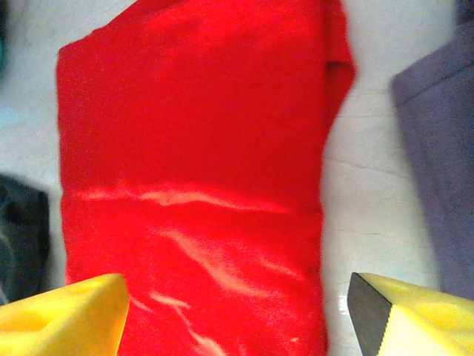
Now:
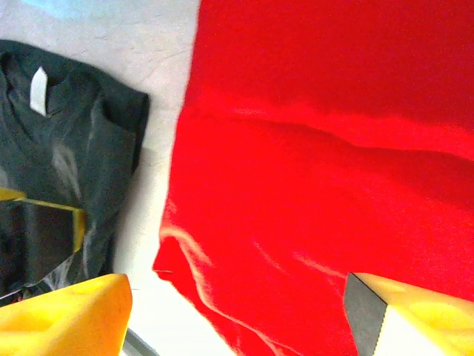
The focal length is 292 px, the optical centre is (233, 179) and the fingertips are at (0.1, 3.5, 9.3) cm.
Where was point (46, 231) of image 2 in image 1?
out of view
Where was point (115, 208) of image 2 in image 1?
[31, 290]
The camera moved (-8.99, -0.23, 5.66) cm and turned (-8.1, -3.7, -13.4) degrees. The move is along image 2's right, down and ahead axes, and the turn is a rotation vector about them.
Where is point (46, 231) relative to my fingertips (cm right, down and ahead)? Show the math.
In image 1: out of view, so can't triangulate
Depth: about 20.8 cm
Right of the camera: about -13.5 cm
Down from the camera: about 3.7 cm
Offset = (right, down, depth) - fingertips = (-13.5, 3.7, 20.8) - (0.1, 3.5, 9.3) = (-13.6, 0.2, 11.5) cm
Between the fingers? no
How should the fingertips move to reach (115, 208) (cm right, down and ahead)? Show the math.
In image 1: (31, 290)
Lens distortion: small
Corrected for the turn = (31, 290) rotated by (8.1, 3.7, 13.4) degrees = (49, 198)
Parallax in x = 49 - 115 = -66 px
Pixels from centre = 49 - 233 = -184 px
Depth = (focal length * move right - pixels from centre * move ahead) / parallax = (292 * (-8.99) - (-184) * 5.66) / (-66) = (-2625.08 - (-1041.44)) / (-66) = -1583.64 / (-66) = 24.0 cm
Right of the camera = (x - centre x) * depth / focal length = (115 - 233) * 24.0 / 292 = -9.7 cm
Down from the camera = (y - centre y) * depth / focal length = (208 - 179) * 24.0 / 292 = 2.4 cm
Offset = (right, down, depth) - fingertips = (-9.7, 2.4, 24.0) - (0.1, 3.5, 9.3) = (-9.8, -1.1, 14.7) cm
Between the fingers? no
